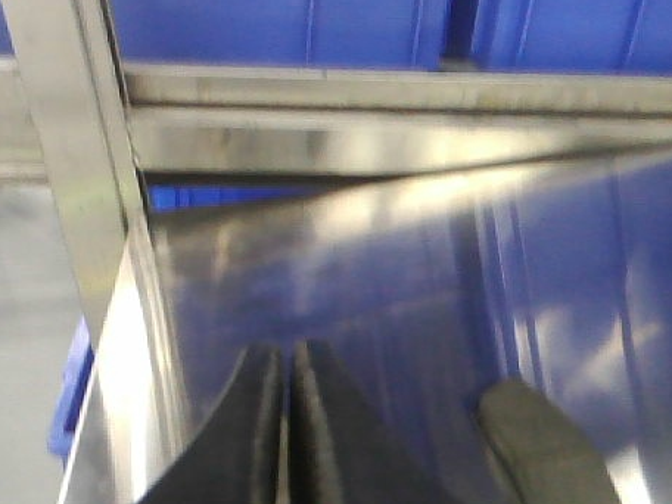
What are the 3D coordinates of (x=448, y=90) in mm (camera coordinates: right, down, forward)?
(87, -126, 568)

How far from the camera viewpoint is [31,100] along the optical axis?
493 mm

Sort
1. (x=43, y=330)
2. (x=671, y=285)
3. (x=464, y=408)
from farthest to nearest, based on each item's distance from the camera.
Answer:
1. (x=43, y=330)
2. (x=671, y=285)
3. (x=464, y=408)

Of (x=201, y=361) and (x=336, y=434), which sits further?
(x=201, y=361)

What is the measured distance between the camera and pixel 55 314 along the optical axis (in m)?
1.798

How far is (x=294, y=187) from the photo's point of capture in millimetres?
556

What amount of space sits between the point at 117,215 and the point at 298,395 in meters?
0.476

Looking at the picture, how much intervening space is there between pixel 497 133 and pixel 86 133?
0.997ft

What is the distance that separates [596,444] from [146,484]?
0.191 m

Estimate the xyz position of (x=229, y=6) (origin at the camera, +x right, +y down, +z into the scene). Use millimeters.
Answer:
(-92, -211, 608)

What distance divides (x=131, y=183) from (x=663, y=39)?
47.6cm

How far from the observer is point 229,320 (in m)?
0.416

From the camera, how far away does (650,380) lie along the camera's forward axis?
0.358m

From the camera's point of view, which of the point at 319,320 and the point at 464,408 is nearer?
the point at 464,408

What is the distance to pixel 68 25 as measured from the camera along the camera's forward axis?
1.545 ft

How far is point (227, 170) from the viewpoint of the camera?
54.0cm

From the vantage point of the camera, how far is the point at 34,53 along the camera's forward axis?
477 mm

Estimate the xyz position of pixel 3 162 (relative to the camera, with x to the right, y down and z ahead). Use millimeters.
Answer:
(-255, -68, 540)

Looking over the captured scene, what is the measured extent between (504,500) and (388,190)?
278mm

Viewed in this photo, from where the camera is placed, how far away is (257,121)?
52.4 centimetres

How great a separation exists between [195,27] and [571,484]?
473 millimetres

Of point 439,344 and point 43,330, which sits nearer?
point 439,344

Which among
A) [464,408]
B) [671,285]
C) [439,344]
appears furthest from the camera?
[671,285]
